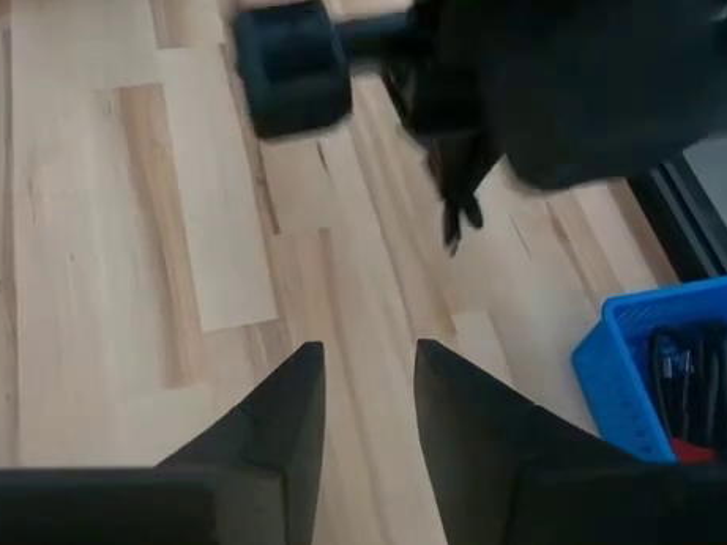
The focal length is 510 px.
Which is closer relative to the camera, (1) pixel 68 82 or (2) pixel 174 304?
(2) pixel 174 304

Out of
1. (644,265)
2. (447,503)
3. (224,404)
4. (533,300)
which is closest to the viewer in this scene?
(447,503)

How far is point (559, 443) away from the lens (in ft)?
0.215

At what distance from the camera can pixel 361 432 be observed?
262mm

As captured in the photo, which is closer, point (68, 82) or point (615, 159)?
point (615, 159)

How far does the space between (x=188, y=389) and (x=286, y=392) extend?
19.9 centimetres

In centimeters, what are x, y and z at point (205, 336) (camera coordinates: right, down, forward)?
(-8.4, 3.4, 26.7)

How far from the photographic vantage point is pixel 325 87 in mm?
161

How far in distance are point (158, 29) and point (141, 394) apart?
0.253 m

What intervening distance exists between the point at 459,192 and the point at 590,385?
0.127 metres

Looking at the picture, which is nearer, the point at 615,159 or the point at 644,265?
the point at 615,159

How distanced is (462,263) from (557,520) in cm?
26.2

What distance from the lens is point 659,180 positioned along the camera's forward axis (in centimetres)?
33.9

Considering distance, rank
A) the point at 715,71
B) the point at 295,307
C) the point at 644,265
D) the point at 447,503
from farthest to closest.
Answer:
1. the point at 644,265
2. the point at 295,307
3. the point at 715,71
4. the point at 447,503

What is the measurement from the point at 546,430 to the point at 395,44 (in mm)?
146

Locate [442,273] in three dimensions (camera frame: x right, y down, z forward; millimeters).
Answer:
(46, 0, 307)

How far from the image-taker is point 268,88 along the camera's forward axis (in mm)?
157

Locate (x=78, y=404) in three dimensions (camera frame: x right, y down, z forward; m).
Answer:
(-0.141, 0.065, 0.242)

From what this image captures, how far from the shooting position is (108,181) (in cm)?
29.3

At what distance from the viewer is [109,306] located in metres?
0.264

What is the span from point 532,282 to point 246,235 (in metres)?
0.173

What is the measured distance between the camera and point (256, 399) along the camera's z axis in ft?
0.242

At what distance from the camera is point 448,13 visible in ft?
0.531
